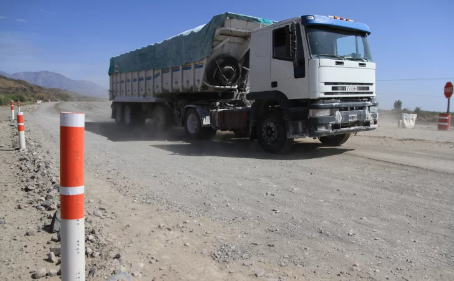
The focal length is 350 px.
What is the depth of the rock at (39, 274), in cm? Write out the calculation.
Edges: (31, 277), (46, 271)
Real size: about 13.9 cm
Size in the image = sqrt((46 - 31)^2 + (277 - 271)^2) = 16 px
Depth = focal length * real size / size in the image = 350 * 13.9 / 16 = 304.1 cm
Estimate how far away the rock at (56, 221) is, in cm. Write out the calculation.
Edges: (56, 210), (55, 232)
Real size: about 25.3 cm
Size in the image = sqrt((56 - 55)^2 + (232 - 210)^2) = 22 px
Depth = focal length * real size / size in the image = 350 * 25.3 / 22 = 402.5 cm
